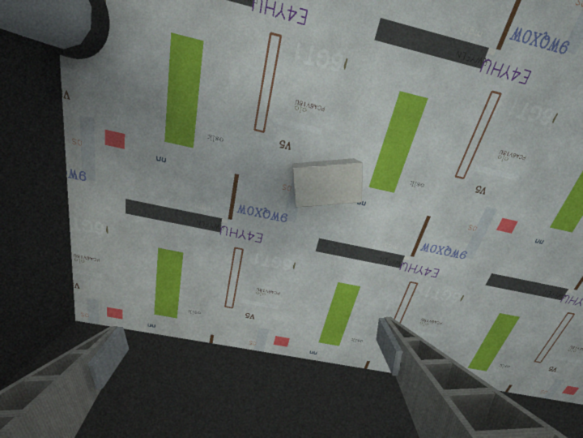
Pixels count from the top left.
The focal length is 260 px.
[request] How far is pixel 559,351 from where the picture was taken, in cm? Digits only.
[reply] 46.4
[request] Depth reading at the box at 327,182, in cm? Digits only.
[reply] 31.7
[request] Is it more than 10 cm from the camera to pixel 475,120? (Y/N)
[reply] Y
